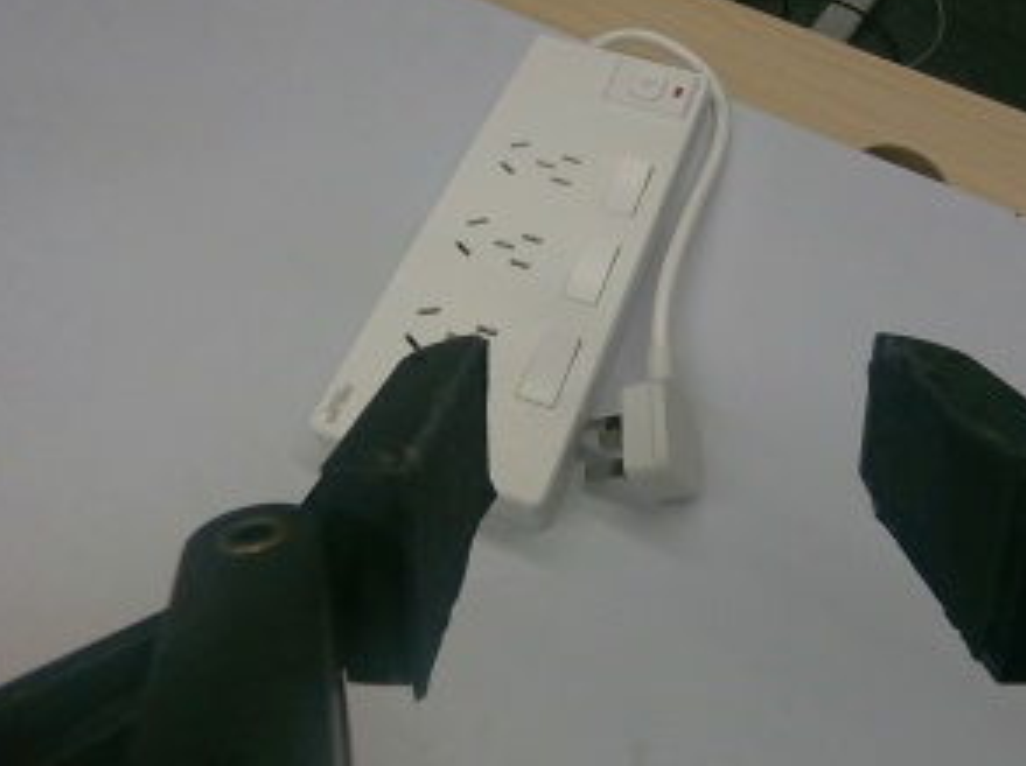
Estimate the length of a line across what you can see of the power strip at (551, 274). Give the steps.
True size ~ 8.6 cm
Edge pixels: (429, 219), (624, 307)
Size in pixels = sqrt((624 - 429)**2 + (307 - 219)**2) = 214 px
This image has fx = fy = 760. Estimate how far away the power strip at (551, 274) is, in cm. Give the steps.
Distance from the camera = focal length * true size / size in pixels = 760 * 8.6 / 214 = 30.5 cm
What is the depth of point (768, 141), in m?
0.358
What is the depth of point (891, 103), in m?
0.407
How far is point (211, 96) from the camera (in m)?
0.367
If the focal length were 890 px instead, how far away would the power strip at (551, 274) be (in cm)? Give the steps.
Distance from the camera = focal length * true size / size in pixels = 890 * 8.6 / 214 = 35.8 cm
